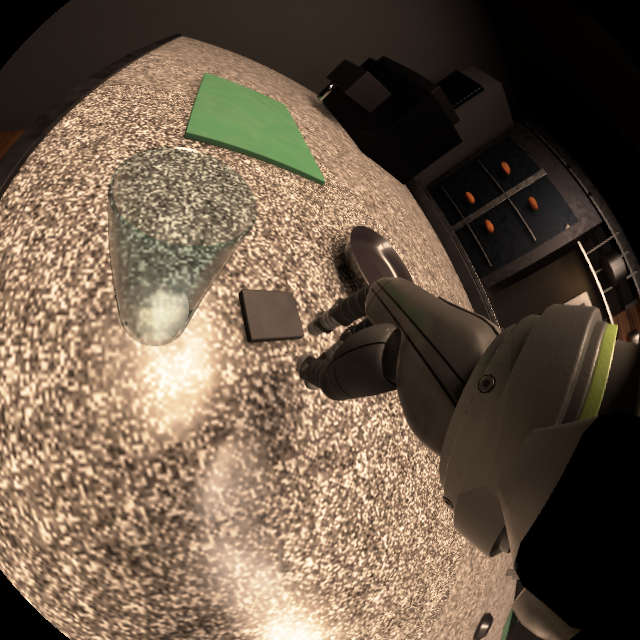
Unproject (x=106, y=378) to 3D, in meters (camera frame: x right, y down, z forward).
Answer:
(-0.146, 0.040, 0.119)

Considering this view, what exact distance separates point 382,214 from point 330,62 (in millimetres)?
2066

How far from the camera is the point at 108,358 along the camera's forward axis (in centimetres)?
12.5

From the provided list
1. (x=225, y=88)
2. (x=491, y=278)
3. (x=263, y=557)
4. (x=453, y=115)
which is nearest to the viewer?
(x=263, y=557)

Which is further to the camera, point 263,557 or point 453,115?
point 453,115

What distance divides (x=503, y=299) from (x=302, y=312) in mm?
2885

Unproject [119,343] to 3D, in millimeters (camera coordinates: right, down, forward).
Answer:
(-144, 17, 134)

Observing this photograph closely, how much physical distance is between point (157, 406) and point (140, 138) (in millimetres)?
331

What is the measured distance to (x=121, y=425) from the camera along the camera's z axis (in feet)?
0.374

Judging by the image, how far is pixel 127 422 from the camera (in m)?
0.118

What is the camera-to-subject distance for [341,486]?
0.202 m

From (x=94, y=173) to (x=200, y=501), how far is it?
12.77 inches

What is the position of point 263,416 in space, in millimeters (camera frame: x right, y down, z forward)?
(-47, 80, 188)

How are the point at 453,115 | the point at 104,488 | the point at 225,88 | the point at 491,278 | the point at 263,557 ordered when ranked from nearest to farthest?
the point at 104,488
the point at 263,557
the point at 225,88
the point at 453,115
the point at 491,278

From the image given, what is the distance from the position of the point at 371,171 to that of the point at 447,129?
1.591 ft

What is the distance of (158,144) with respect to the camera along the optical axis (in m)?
0.215

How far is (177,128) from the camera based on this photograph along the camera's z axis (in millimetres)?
247

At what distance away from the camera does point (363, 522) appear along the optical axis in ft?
0.640

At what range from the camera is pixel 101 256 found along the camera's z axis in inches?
5.53

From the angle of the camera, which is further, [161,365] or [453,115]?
[453,115]

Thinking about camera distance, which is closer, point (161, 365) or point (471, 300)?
point (161, 365)

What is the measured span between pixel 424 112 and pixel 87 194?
1095 mm

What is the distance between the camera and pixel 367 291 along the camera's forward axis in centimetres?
12.3
